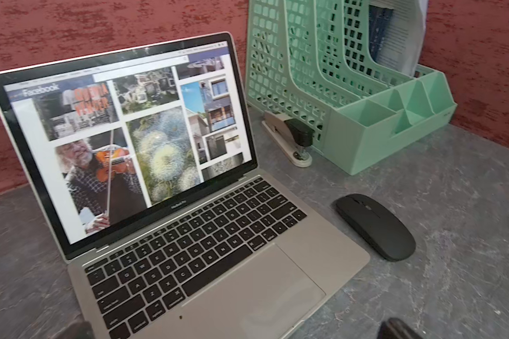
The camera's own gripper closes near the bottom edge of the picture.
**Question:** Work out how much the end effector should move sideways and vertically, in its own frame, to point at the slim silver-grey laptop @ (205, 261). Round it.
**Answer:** 4 centimetres to the left, 17 centimetres down

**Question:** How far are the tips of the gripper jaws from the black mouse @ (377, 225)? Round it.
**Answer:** 35 centimetres

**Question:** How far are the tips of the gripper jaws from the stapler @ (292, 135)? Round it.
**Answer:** 44 centimetres

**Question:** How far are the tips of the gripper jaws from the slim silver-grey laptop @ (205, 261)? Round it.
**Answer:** 27 centimetres

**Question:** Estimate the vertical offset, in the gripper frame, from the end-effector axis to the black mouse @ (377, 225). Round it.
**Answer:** 16 centimetres down

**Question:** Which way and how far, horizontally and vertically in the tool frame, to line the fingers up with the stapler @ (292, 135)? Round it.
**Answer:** 10 centimetres to the right, 10 centimetres down

